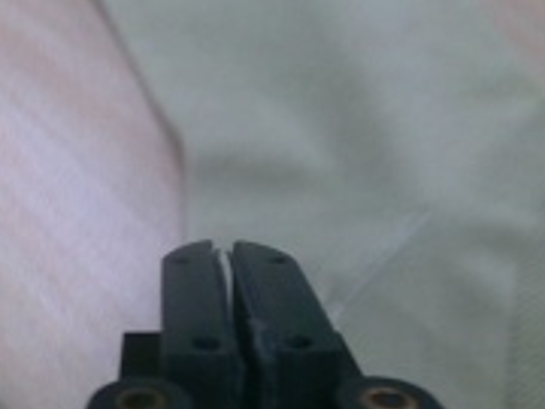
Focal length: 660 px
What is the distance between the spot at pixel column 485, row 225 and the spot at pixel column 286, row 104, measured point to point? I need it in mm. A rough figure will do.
46
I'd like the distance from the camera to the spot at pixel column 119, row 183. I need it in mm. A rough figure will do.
128
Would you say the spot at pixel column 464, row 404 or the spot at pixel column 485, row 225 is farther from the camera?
spot at pixel column 485, row 225
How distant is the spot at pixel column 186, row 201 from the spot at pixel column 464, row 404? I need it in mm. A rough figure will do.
61
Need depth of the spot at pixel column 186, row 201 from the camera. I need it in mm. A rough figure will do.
128
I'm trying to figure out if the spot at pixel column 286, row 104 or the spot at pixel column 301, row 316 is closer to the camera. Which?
spot at pixel column 301, row 316
